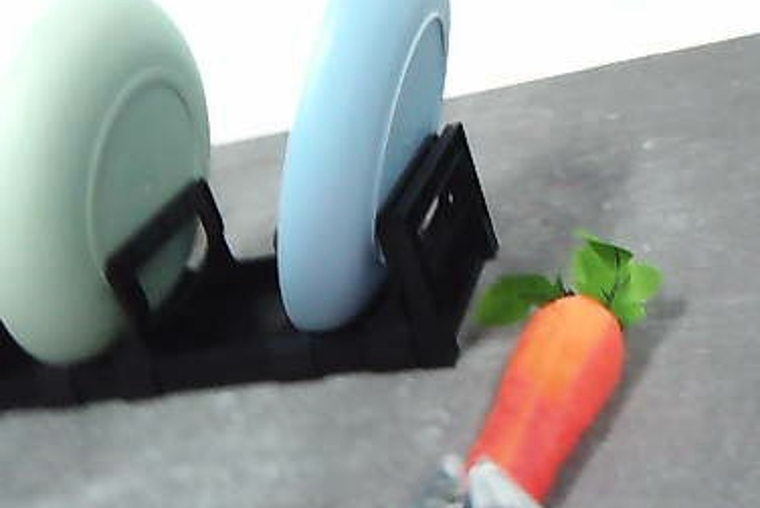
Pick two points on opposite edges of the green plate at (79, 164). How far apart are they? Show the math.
Real size ~ 17.5 cm
Opposite edges: (3, 323), (161, 11)
Size in pixels = sqrt((161 - 3)**2 + (323 - 11)**2) = 350 px
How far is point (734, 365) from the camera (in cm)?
37.3
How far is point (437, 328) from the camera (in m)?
0.43
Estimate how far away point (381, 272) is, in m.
0.43
